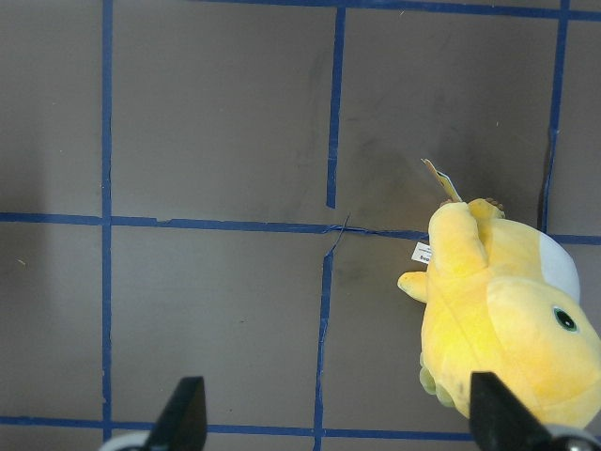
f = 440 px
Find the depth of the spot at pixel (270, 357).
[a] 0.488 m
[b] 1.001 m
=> a
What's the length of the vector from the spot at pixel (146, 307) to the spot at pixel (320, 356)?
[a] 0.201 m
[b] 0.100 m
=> a
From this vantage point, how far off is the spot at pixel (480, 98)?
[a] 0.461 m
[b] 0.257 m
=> a
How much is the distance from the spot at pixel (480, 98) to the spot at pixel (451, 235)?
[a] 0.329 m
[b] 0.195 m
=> b
